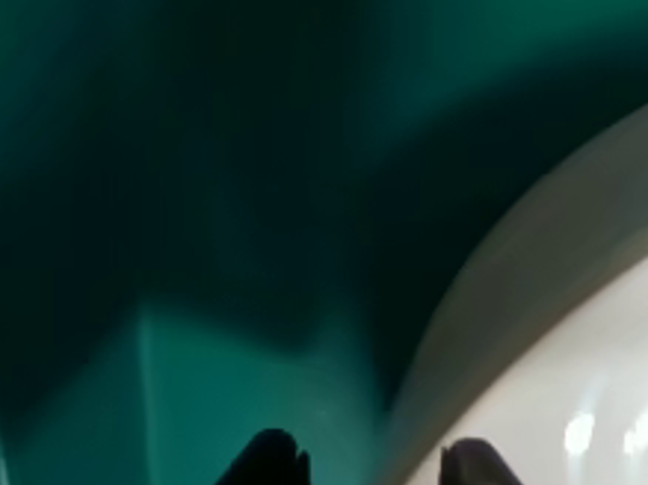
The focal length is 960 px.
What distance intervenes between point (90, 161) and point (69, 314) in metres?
0.02

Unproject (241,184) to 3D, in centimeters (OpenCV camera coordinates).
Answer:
(-0.9, -0.6, 10.4)

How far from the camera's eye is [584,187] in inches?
3.96

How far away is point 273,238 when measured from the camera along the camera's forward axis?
106 mm

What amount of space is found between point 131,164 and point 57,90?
0.01m

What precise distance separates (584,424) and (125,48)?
66 mm

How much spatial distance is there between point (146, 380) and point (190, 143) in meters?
0.03

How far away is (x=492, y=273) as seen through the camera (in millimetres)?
105

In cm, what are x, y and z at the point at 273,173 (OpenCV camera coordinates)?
(-0.5, -0.8, 10.3)

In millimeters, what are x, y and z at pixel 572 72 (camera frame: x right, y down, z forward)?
(26, -18, 98)

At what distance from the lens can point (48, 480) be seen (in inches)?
4.38

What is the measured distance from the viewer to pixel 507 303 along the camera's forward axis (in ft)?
0.34

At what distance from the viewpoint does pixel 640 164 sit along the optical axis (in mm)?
99

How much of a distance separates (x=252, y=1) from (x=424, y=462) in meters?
0.05

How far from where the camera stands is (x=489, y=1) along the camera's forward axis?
0.10 meters

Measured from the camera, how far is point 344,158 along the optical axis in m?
0.10

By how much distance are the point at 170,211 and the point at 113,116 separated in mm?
12

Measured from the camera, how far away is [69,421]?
0.11 metres
